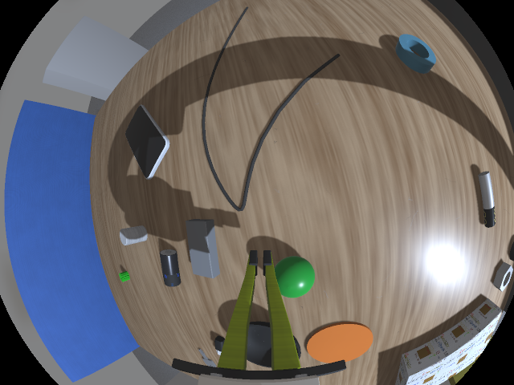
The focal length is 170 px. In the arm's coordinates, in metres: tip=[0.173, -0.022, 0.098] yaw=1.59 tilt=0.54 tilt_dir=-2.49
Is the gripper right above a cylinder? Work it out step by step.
Cylinder: at (133, 235)
Going straight down, the gripper lands at: (274, 242)
Offset right in the image ≈ -0.217 m
Offset up in the image ≈ -0.020 m (as if seen from straight overhead; perspective puts the point's pixel above the landing spot)
Image right, in the arm's axes = (cos(yaw), sin(yaw)) = (cos(1.59), sin(1.59)) = (-0.019, 1.000)
Image up, in the arm's axes = (-sin(yaw), cos(yaw)) = (-1.000, -0.019)
Move = offset right × image right + offset up × image up = -0.217 × (-0.019, 1.000) + (-0.020) × (-1.000, -0.019) = (0.024, -0.217) m
Target = tip + move = (0.173, -0.022) + (0.024, -0.217) = (0.197, -0.239) m
Length of the move = √(0.024² + (-0.217)²) = 0.218 m
Lined up (within 0.02 m)? 0.218 ≥ 0.02, so no
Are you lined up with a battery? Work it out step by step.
Battery: at (170, 267)
Going straight down, the gripper lands at: (274, 242)
Offset right in the image ≈ -0.136 m
Offset up in the image ≈ -0.052 m
Image right, in the arm's axes = (cos(yaw), sin(yaw)) = (cos(1.59), sin(1.59)) = (-0.019, 1.000)
Image up, in the arm's axes = (-sin(yaw), cos(yaw)) = (-1.000, -0.019)
Move = offset right × image right + offset up × image up = -0.136 × (-0.019, 1.000) + (-0.052) × (-1.000, -0.019) = (0.055, -0.135) m
Target = tip + move = (0.173, -0.022) + (0.055, -0.135) = (0.228, -0.157) m
Length of the move = √(0.055² + (-0.135)²) = 0.146 m
Lined up (within 0.02 m)? 0.146 ≥ 0.02, so no
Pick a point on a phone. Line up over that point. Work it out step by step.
Phone: at (146, 141)
Going straight down, the gripper lands at: (274, 242)
Offset right in the image ≈ -0.210 m
Offset up in the image ≈ 0.133 m
Image right, in the arm's axes = (cos(yaw), sin(yaw)) = (cos(1.59), sin(1.59)) = (-0.019, 1.000)
Image up, in the arm's axes = (-sin(yaw), cos(yaw)) = (-1.000, -0.019)
Move = offset right × image right + offset up × image up = -0.210 × (-0.019, 1.000) + 0.133 × (-1.000, -0.019) = (-0.129, -0.213) m
Target = tip + move = (0.173, -0.022) + (-0.129, -0.213) = (0.044, -0.235) m
Length of the move = √((-0.129)² + (-0.213)²) = 0.249 m
Already lined up (within 0.02 m)? 0.249 ≥ 0.02, so no
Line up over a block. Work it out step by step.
Block: at (202, 247)
Going straight down, the gripper lands at: (274, 242)
Offset right in the image ≈ -0.077 m
Offset up in the image ≈ -0.013 m
Image right, in the arm's axes = (cos(yaw), sin(yaw)) = (cos(1.59), sin(1.59)) = (-0.019, 1.000)
Image up, in the arm's axes = (-sin(yaw), cos(yaw)) = (-1.000, -0.019)
Move = offset right × image right + offset up × image up = -0.077 × (-0.019, 1.000) + (-0.013) × (-1.000, -0.019) = (0.014, -0.077) m
Target = tip + move = (0.173, -0.022) + (0.014, -0.077) = (0.187, -0.099) m
Length of the move = √(0.014² + (-0.077)²) = 0.078 m
Already lined up (within 0.02 m)? 0.078 ≥ 0.02, so no
